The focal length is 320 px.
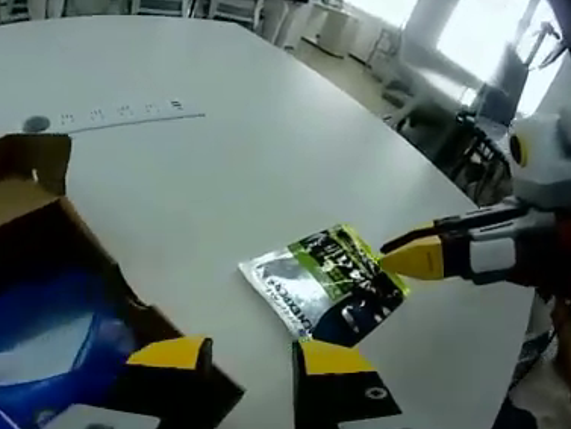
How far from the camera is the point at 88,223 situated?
0.831ft

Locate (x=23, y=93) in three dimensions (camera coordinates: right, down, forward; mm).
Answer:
(-391, -177, 332)

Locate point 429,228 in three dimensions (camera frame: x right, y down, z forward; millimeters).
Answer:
(111, 12, 229)

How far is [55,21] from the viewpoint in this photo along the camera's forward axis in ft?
1.808

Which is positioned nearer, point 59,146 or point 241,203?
point 59,146

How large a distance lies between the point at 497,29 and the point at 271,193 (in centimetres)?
432.4

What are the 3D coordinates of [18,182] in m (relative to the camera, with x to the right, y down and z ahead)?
(-0.218, -0.022, 0.194)

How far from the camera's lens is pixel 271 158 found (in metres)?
0.432

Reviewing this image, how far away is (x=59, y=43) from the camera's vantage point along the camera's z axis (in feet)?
1.551

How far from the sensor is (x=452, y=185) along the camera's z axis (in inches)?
24.45

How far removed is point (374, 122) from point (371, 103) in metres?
2.593

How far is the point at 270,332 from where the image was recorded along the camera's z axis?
0.833 feet

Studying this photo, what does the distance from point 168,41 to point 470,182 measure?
1.841 meters

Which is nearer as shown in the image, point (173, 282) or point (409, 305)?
point (173, 282)

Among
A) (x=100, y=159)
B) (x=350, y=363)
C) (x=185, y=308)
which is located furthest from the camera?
(x=100, y=159)

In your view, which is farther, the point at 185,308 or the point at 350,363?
the point at 185,308

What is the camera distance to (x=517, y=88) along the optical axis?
2.426 ft

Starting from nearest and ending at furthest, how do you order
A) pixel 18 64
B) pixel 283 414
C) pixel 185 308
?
1. pixel 283 414
2. pixel 185 308
3. pixel 18 64

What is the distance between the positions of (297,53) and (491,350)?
385.3 centimetres

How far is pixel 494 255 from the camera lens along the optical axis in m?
0.174

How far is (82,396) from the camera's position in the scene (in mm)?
120

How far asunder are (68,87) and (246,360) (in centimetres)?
45.9
